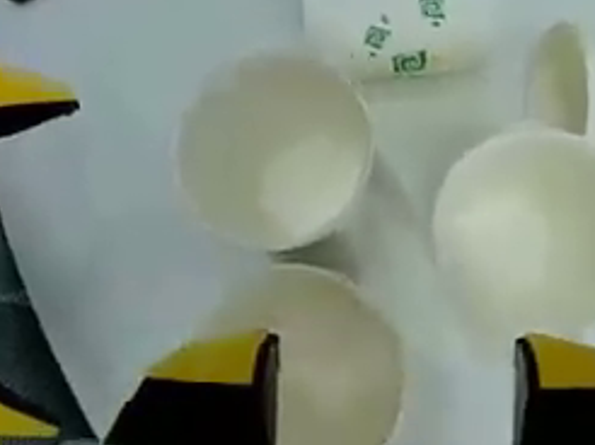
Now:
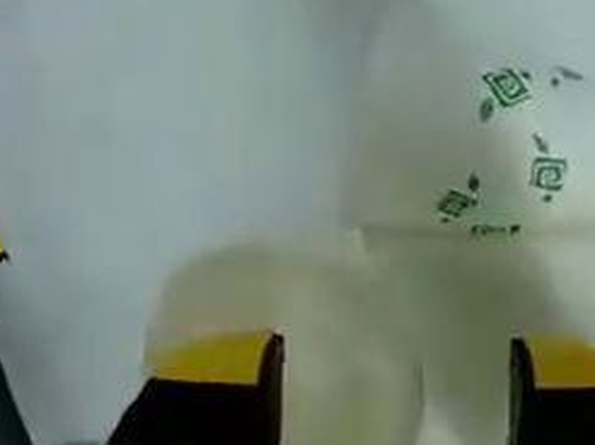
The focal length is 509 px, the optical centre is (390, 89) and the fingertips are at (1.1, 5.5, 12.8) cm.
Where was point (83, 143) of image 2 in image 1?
[96, 106]
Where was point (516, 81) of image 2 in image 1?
out of view
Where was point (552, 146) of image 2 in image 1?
out of view
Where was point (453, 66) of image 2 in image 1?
out of view
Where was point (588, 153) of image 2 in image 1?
out of view
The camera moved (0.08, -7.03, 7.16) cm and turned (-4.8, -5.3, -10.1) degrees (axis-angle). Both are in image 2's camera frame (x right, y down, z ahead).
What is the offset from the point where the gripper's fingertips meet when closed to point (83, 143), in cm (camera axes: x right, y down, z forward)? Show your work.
In image 1: (96, 106)
Lens distortion: too large to triangulate
Depth by eye ≈ 21.1 cm
Right of the camera ≈ -14.7 cm
Down from the camera ≈ 2.6 cm
From the fingertips = (right, down, depth) - fingertips = (-14.7, 2.6, 21.1) - (1.1, 5.5, 12.8) = (-15.8, -2.9, 8.3) cm
Between the fingers? no
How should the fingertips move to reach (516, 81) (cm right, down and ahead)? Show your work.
In image 1: out of view, so can't triangulate
Depth by eye ≈ 14.0 cm
Right of the camera = (x - centre x) × depth / focal length = (516 - 390) × 14.0 / 509 = 3.5 cm
Down from the camera = (y - centre y) × depth / focal length = (81 - 89) × 14.0 / 509 = -0.2 cm
From the fingertips = (right, down, depth) - fingertips = (3.5, -0.2, 14.0) - (1.1, 5.5, 12.8) = (2.4, -5.7, 1.2) cm
Between the fingers? no
